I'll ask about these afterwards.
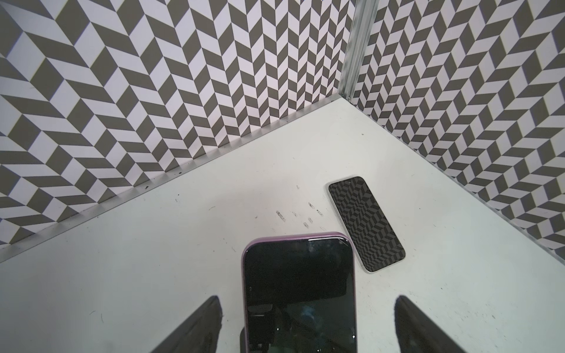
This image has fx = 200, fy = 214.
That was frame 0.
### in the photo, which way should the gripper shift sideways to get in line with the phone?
Right

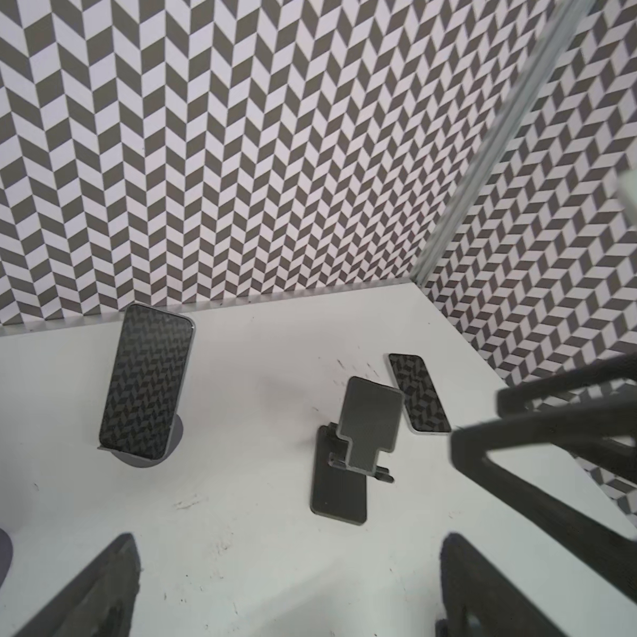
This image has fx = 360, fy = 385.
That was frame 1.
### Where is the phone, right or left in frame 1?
Left

